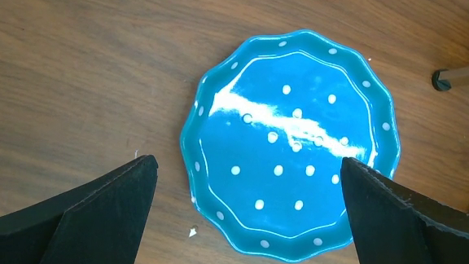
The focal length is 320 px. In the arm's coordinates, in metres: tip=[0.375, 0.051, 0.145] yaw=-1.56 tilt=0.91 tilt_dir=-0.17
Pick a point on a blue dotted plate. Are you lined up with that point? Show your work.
Blue dotted plate: pixel (295, 102)
Where the gripper would land if lowered vertically: (219, 147)
Gap right in the image: about 0.067 m
Gap up in the image: about 0.039 m
Image right, in the arm's axes = (cos(yaw), sin(yaw)) = (cos(-1.56), sin(-1.56)) = (0.011, -1.000)
Image up, in the arm's axes = (-sin(yaw), cos(yaw)) = (1.000, 0.011)
Move = gap right * image right + gap up * image up = 0.067 * (0.011, -1.000) + 0.039 * (1.000, 0.011) = (0.040, -0.067) m
Target = tip + move = (0.375, 0.051) + (0.040, -0.067) = (0.415, -0.016) m
Distance to move = sqrt(0.040^2 + (-0.067)^2) = 0.078 m
Lined up (within 0.02 m)? 0.078 >= 0.02, so no
